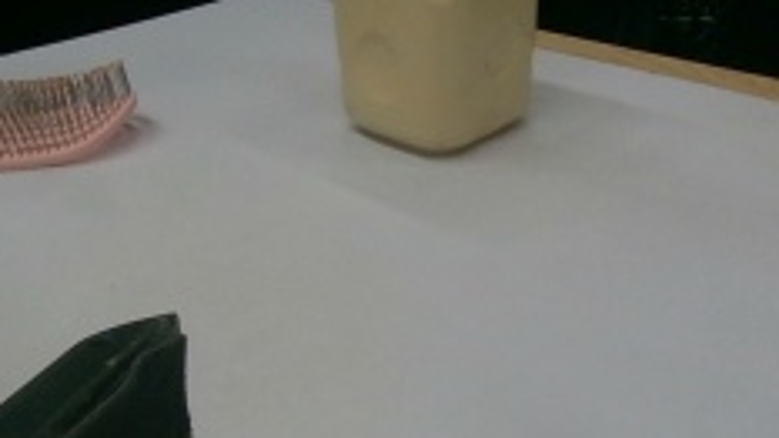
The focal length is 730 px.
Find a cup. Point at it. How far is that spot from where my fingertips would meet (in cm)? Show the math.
Where the fingertips would meet: pixel (474, 355), depth ≈ 11.2 cm
Cup: pixel (436, 25), depth ≈ 32.1 cm
Forward = object depth - fingertip depth = 32.1 - 11.2 = 20.9 cm
Right of the fingertips ≈ 0.0 cm
Down from the fingertips ≈ -13.4 cm
Total distance = √(forward² + right² + down²) = √(20.9² + 0.0² + (-13.4)²) = 24.8 cm
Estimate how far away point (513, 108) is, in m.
0.377
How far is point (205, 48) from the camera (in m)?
0.536
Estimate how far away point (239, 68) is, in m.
0.495
